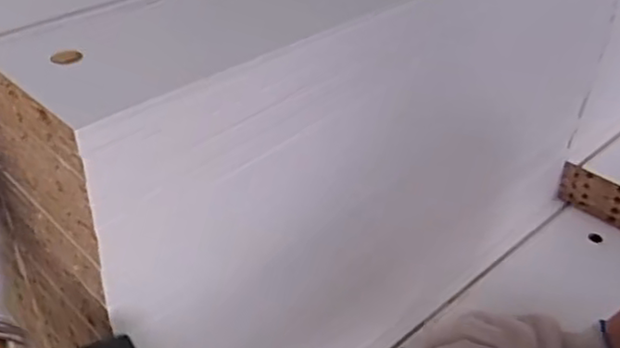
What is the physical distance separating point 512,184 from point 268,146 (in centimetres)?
35.5

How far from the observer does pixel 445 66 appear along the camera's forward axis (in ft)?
1.43

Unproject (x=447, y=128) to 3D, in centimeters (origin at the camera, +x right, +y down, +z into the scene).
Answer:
(9.5, -3.2, 46.5)

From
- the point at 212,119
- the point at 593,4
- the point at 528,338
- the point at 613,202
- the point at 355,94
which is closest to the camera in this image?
the point at 212,119

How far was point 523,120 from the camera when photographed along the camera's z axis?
58.7cm

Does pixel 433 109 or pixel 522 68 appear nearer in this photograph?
pixel 433 109

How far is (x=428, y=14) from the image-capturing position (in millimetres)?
393

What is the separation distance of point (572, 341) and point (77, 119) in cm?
40.2

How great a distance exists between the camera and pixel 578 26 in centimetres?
57.5

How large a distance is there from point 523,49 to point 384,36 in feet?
0.68

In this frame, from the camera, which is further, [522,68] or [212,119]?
[522,68]

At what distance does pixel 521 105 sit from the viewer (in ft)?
1.87

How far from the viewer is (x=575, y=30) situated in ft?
1.88

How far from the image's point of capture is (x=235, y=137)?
31.7 cm

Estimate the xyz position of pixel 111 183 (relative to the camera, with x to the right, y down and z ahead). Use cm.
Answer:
(-8.4, 0.4, 26.7)

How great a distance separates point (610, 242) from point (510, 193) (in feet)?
0.43

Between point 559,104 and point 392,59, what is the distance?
0.30m

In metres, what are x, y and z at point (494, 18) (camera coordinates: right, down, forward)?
(0.126, -0.108, 0.462)

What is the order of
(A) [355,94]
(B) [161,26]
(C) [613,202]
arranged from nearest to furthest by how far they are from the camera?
(A) [355,94], (B) [161,26], (C) [613,202]

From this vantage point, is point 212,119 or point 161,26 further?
point 161,26

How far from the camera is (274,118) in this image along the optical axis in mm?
333

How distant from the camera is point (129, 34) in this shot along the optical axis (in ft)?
1.32
